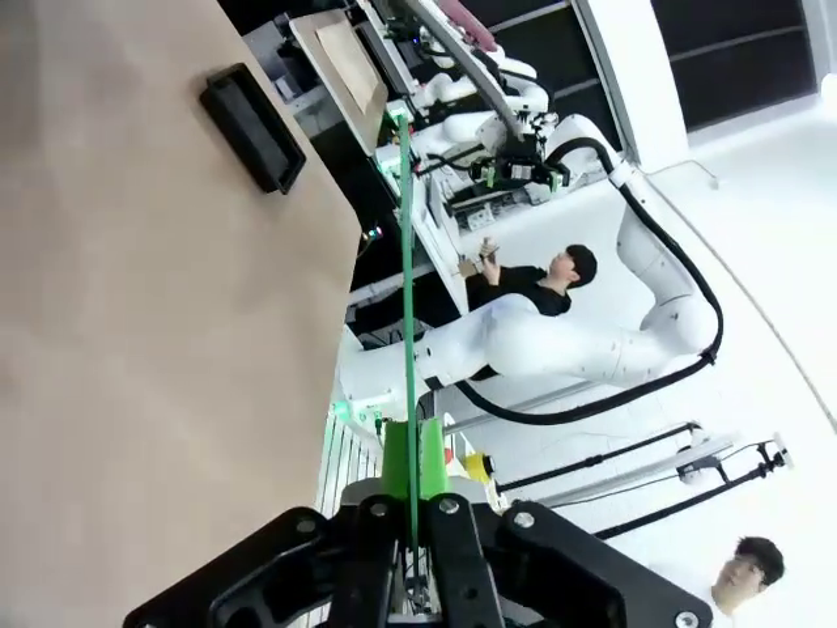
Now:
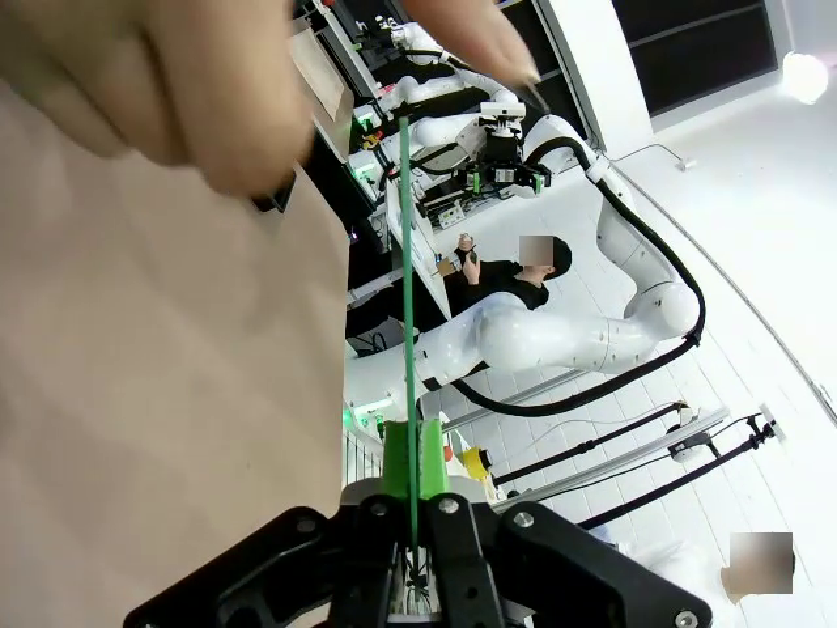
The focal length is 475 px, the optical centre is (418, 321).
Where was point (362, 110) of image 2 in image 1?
[395, 105]
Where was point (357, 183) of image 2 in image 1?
[382, 177]
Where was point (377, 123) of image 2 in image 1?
[409, 119]
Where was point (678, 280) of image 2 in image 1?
[697, 294]
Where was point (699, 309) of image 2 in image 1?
[717, 326]
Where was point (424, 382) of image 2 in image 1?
[426, 381]
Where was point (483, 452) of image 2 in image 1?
[487, 457]
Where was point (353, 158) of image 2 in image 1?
[380, 152]
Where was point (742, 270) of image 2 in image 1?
[767, 293]
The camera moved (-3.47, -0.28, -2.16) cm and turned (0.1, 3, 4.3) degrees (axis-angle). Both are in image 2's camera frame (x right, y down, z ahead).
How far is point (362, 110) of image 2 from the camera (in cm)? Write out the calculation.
In image 1: (395, 105)
Lens distortion: too large to triangulate
Estimated depth: about 243.9 cm
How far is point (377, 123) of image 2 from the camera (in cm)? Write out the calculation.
In image 1: (409, 119)
Lens distortion: too large to triangulate
Estimated depth: about 235.9 cm
